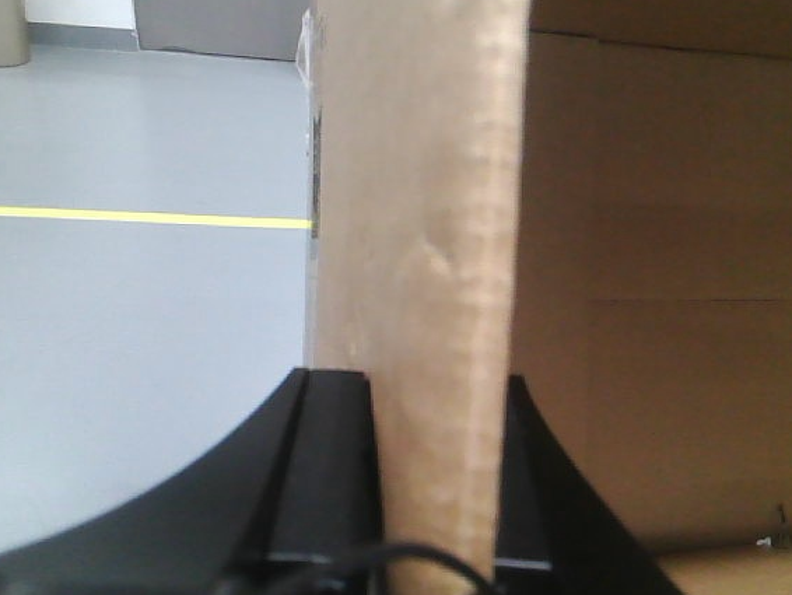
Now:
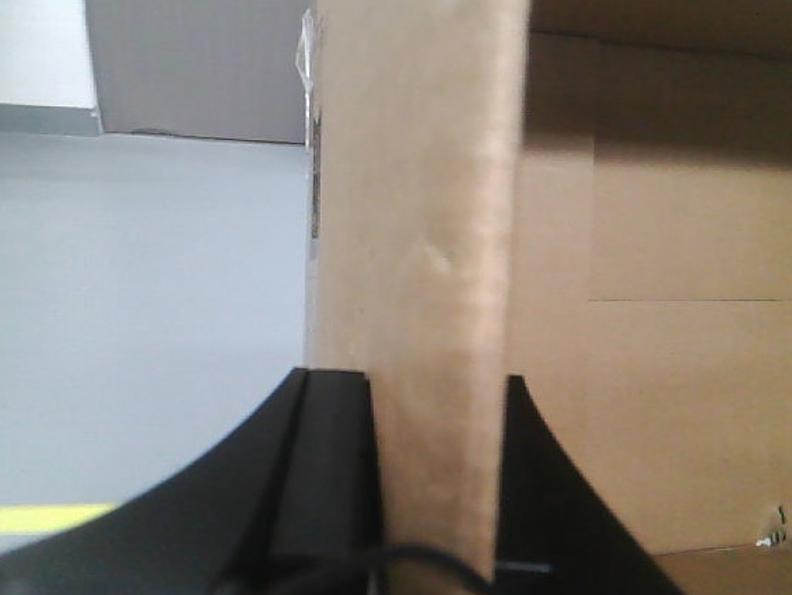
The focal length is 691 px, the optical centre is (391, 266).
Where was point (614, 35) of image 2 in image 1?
[613, 36]
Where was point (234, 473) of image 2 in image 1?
on the gripper
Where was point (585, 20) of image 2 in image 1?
[584, 21]
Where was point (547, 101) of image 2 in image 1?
[546, 102]
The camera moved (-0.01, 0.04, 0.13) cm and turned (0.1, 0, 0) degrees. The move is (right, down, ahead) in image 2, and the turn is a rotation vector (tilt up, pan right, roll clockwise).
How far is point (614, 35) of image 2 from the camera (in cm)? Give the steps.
Same point in image 1: (613, 36)
Lens distortion: small
Corrected for the turn = (613, 36) rotated by (-0.1, 0, 0) degrees = (613, 37)
Disparity in y = 37 − 35 = 2 px, too small to triangulate
Depth by eye ≈ 33.0 cm
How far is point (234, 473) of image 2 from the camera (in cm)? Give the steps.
Same point in image 1: it moves with the camera, so can't triangulate
Depth by eye ≈ 8.1 cm
